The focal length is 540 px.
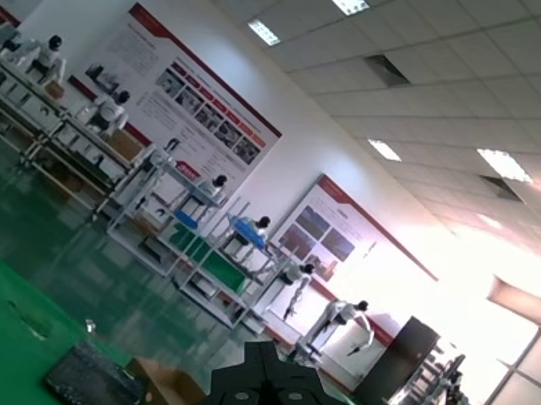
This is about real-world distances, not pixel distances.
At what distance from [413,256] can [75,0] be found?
254.12 inches

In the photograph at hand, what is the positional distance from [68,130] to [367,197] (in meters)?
4.657

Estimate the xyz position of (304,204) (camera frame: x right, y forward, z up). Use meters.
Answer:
(0.508, 8.304, -0.024)

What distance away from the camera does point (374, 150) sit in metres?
8.613

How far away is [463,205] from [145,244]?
4670 millimetres

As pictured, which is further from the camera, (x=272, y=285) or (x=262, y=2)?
(x=272, y=285)

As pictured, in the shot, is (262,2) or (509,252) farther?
(509,252)

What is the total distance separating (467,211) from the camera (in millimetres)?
8398

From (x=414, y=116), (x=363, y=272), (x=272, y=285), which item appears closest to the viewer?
(x=414, y=116)

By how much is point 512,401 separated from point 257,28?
6587mm

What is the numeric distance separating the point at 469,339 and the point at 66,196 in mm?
6766

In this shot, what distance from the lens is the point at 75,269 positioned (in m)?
4.636

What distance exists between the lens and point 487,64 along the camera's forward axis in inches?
189.97

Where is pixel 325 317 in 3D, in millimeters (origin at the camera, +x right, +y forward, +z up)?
(769, 7897, -1631)

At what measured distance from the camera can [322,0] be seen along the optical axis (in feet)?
18.778

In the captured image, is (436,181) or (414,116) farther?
(436,181)

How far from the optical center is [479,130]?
5.958m

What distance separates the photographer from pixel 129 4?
740.9 cm

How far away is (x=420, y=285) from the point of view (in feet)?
29.362

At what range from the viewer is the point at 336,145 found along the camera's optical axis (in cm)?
858.2

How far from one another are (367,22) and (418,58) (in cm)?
63.9

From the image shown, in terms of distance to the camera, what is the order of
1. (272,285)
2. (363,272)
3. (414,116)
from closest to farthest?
(414,116), (272,285), (363,272)

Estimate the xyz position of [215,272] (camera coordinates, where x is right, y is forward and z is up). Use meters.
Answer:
(-0.708, 7.064, -0.893)
